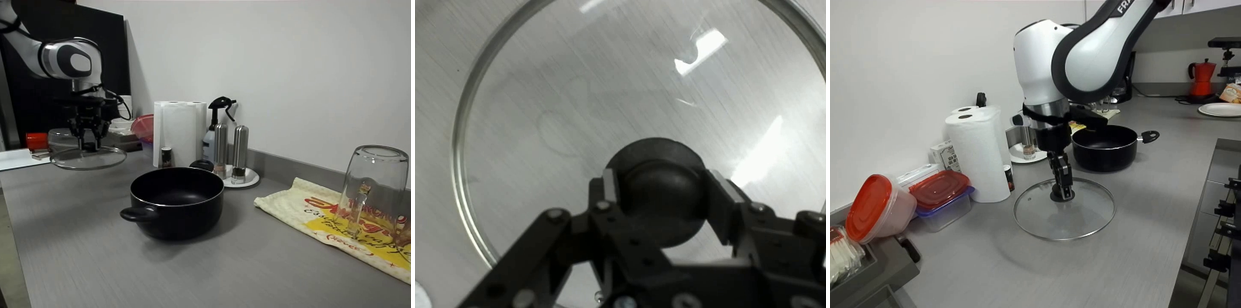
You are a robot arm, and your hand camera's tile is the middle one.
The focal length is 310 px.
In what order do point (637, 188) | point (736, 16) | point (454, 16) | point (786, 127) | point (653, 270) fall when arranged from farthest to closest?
point (786, 127)
point (736, 16)
point (454, 16)
point (637, 188)
point (653, 270)

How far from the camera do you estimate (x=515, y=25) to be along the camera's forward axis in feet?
0.624

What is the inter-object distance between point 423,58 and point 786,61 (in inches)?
12.43

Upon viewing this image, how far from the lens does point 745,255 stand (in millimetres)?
106

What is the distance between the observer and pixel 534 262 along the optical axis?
0.307ft

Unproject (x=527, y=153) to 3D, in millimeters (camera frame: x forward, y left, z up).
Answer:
(288, 87, 1)

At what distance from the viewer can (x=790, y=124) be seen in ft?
1.004

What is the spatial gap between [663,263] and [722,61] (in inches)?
9.35

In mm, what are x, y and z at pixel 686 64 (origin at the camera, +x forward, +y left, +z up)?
(282, -58, 80)

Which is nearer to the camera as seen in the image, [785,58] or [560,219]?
[560,219]

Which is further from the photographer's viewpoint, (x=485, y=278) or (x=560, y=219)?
(x=560, y=219)

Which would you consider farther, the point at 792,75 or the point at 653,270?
the point at 792,75

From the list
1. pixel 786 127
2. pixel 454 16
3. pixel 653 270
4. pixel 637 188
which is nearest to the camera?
pixel 653 270

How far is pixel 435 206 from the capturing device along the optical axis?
0.293m

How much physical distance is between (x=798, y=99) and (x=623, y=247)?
27.3 cm

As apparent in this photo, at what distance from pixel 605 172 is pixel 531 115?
0.146m

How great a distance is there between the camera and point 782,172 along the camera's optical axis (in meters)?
0.318

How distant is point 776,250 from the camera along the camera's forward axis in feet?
0.321

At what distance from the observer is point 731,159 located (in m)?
0.310

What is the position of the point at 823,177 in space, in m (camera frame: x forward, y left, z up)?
(0.324, -0.200, -0.024)

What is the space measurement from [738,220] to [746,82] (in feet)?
0.657

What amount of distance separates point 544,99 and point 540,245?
197 mm

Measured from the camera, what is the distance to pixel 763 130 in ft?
1.000
